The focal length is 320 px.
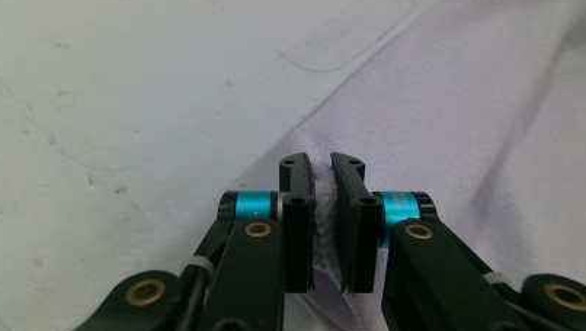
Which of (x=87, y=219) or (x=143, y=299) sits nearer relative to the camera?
(x=143, y=299)

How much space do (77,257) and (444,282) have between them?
0.139 metres

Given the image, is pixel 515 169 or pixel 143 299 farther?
pixel 515 169

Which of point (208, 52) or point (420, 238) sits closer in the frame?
point (420, 238)

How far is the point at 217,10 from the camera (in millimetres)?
210

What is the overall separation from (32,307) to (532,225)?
9.54 inches

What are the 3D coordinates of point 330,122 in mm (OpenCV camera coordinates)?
(21, -24, 174)

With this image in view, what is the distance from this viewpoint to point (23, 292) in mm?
121

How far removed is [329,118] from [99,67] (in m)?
0.131

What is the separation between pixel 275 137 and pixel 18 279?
127 mm

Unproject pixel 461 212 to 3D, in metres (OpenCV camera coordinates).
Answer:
(0.091, 0.026, 0.171)

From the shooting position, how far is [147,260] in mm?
134

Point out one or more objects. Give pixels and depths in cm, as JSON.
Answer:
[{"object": "towel", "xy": [444, 121], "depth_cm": 19.1}]

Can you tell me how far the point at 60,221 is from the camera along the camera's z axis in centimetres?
13.5

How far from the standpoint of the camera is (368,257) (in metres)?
0.081

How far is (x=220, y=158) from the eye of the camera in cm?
16.2

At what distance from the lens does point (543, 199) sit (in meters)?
0.185

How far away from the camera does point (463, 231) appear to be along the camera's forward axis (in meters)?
0.167
